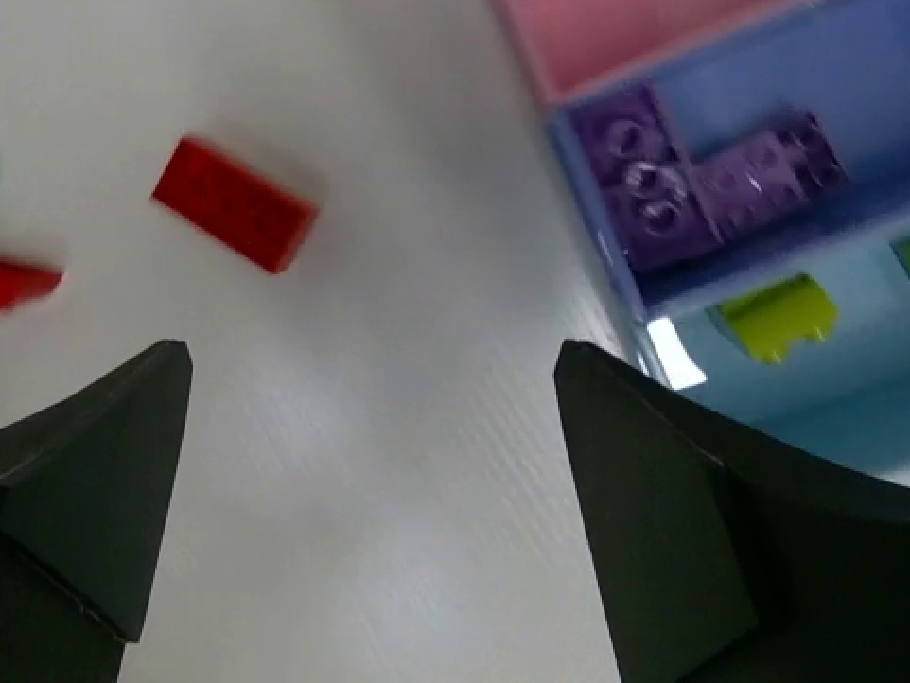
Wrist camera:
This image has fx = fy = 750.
<question>Sideways direction to move the gripper away from the red lego at pixel [205, 186]? Answer in JSON.</question>
<answer>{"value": "right"}</answer>
<question>Would 68 mm of travel straight ahead put the fingertips further forward than the red lego at pixel [205, 186]? Answer in JSON.</question>
<answer>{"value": false}</answer>
